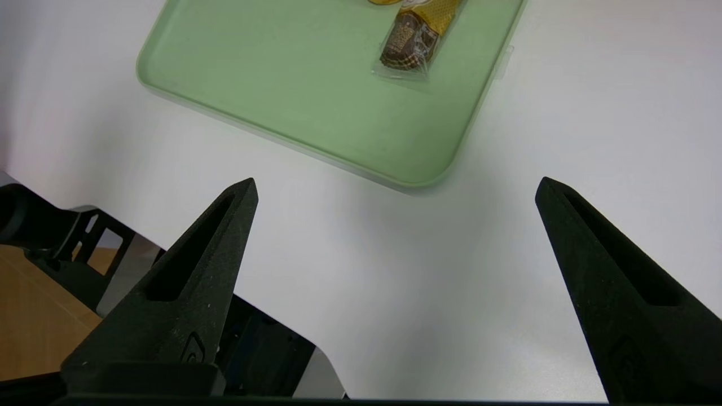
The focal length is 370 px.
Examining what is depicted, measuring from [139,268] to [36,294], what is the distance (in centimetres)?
143.2

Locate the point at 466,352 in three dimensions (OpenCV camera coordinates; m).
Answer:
(0.072, 0.103, 0.255)

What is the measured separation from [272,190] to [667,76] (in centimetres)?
31.4

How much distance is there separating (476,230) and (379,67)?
0.165m

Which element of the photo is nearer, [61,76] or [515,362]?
[515,362]

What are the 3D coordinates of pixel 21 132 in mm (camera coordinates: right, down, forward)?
(-448, -95, 474)

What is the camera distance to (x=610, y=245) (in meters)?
0.090

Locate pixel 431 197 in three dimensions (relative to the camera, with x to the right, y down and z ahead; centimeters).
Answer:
(5.3, -0.6, 28.6)

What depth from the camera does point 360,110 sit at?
1.049 ft

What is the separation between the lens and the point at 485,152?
28.0cm

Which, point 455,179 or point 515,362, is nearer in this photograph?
point 515,362

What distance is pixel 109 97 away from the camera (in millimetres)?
433

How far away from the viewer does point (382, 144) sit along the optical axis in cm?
30.7

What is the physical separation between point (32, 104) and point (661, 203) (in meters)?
0.690

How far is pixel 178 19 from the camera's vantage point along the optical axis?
1.378 feet

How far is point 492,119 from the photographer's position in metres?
0.284

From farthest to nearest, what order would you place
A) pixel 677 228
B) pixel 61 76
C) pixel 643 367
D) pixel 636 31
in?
pixel 61 76, pixel 636 31, pixel 677 228, pixel 643 367

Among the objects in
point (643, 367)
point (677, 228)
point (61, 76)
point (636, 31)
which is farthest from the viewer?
point (61, 76)

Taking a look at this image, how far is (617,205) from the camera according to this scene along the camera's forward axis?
0.804 feet

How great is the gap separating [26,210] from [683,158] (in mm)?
712

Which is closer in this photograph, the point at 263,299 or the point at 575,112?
the point at 575,112

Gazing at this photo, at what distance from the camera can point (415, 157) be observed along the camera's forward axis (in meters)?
0.295

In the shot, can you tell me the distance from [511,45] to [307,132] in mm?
185
